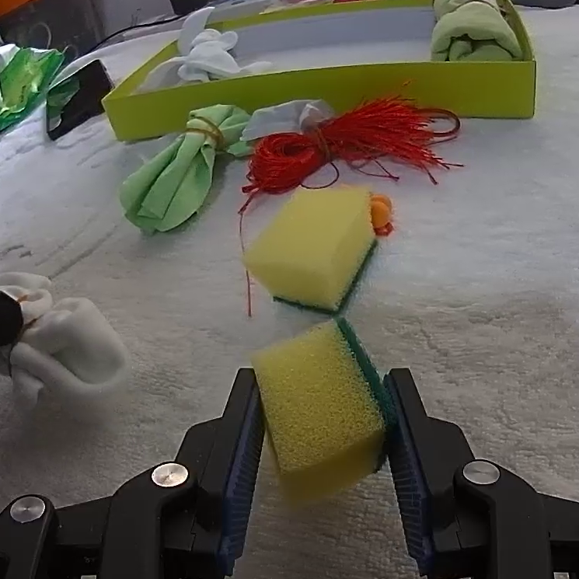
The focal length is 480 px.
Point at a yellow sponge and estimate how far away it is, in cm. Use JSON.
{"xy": [311, 255], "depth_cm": 15.0}
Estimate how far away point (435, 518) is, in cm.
6.8
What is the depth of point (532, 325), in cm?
14.6
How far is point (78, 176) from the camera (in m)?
0.307
